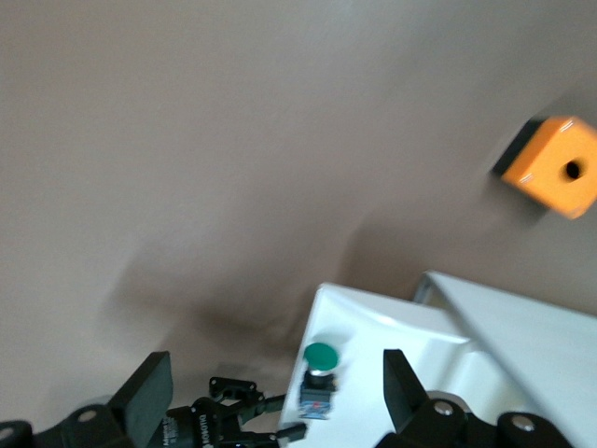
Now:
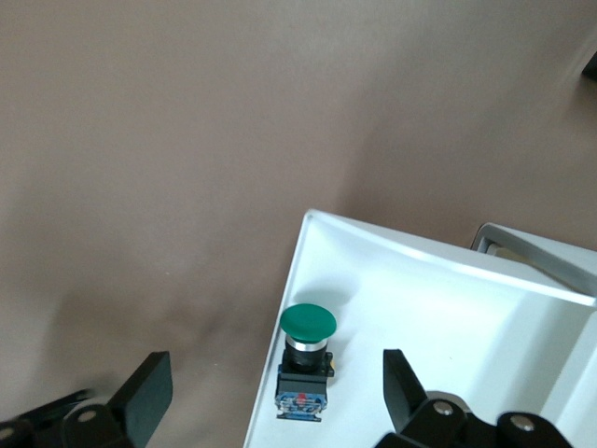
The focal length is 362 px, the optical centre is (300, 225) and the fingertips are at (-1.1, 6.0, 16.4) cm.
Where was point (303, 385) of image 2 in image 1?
[317, 397]
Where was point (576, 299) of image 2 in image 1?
[460, 341]
